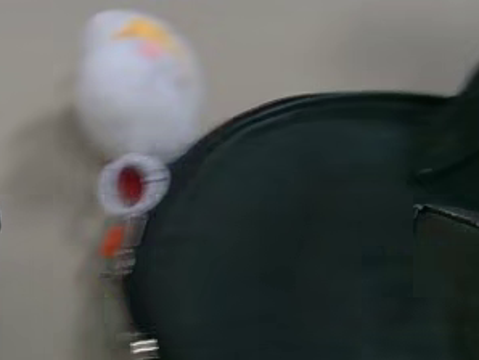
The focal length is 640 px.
<question>the small white plush charm, width
Give it in cm. Just the number.</question>
<answer>4.6</answer>
<question>the depth at the small white plush charm? Give it in cm. Just the number.</question>
<answer>20.9</answer>
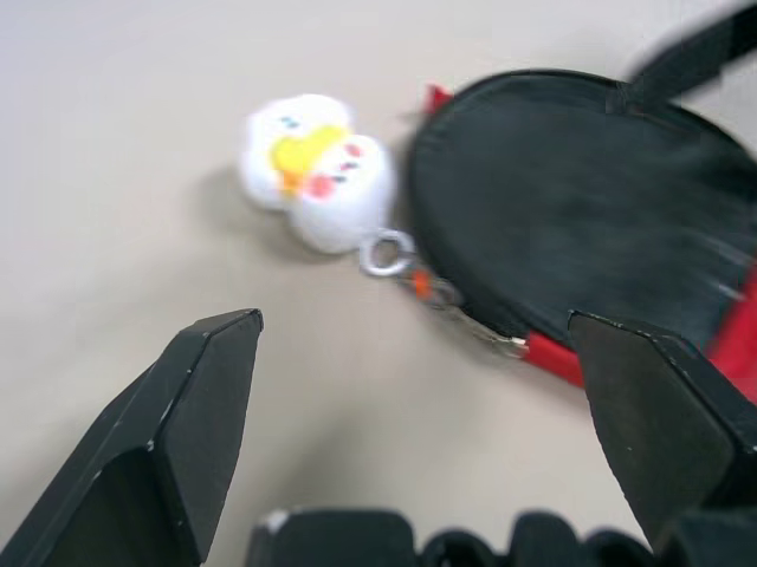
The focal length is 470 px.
<question>the depth at the small white plush charm? Give it in cm. Just the number.</question>
<answer>17.7</answer>
